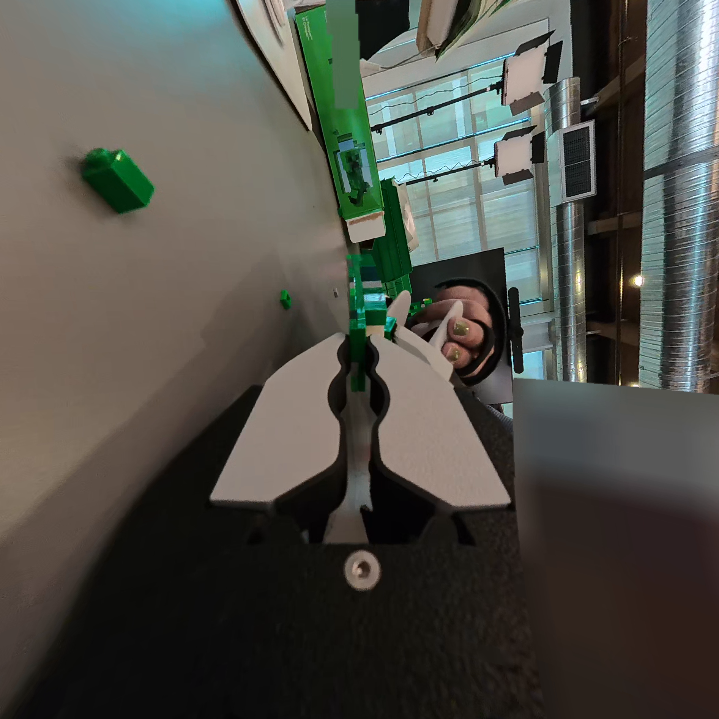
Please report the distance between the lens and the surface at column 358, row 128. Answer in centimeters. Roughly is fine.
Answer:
47 centimeters.
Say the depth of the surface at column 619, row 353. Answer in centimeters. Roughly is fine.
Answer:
339 centimeters.
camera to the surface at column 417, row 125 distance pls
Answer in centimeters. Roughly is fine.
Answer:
391 centimeters.
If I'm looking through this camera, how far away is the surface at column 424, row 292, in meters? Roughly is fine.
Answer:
3.15 meters.
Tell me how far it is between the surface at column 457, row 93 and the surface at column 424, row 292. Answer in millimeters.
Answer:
2705 millimeters.
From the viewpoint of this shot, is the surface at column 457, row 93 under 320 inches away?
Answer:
Yes.
